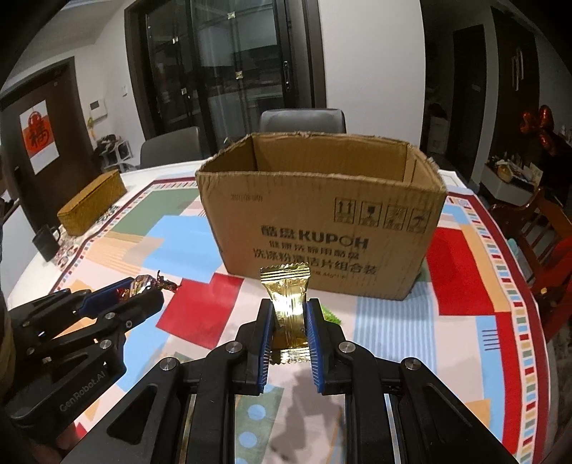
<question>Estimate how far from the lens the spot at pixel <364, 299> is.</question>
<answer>The depth is 0.239 meters.</answer>
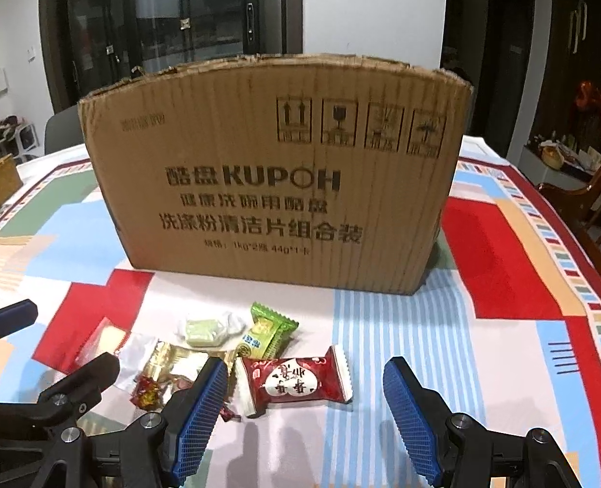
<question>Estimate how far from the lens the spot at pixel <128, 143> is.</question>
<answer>The depth is 0.150 meters.</answer>
